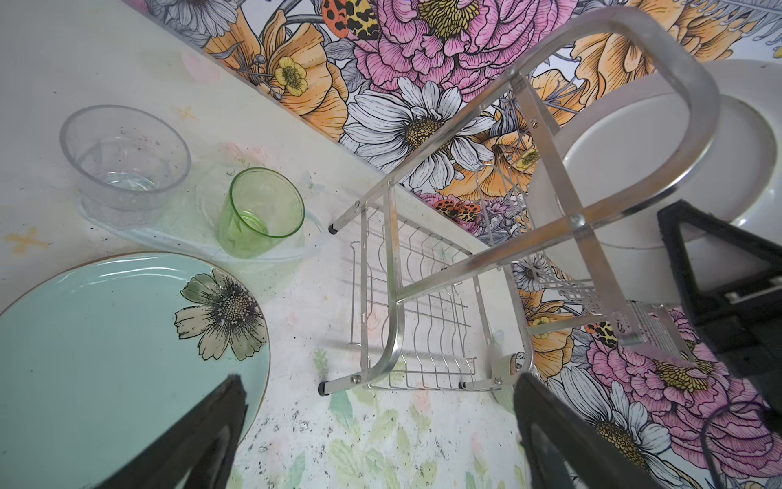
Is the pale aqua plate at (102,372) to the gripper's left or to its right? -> Pretty sure it's left.
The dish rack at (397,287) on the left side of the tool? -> no
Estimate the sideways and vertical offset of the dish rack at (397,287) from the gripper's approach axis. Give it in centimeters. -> It's 2 centimeters right and 9 centimeters down.
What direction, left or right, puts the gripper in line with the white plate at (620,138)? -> Right, no doubt.
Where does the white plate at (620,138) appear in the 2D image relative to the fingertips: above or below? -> The white plate at (620,138) appears above the fingertips in the 2D image.
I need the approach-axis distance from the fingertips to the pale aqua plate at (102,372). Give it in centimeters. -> Approximately 10 centimeters.
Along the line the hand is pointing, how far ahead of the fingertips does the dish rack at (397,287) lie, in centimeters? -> 18 centimeters.
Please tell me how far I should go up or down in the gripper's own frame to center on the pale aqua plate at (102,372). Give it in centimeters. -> It's 12 centimeters down.
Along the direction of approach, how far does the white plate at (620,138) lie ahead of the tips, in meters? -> Still 0.19 meters.
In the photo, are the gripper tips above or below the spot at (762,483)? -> In the photo, the gripper tips are above the spot at (762,483).
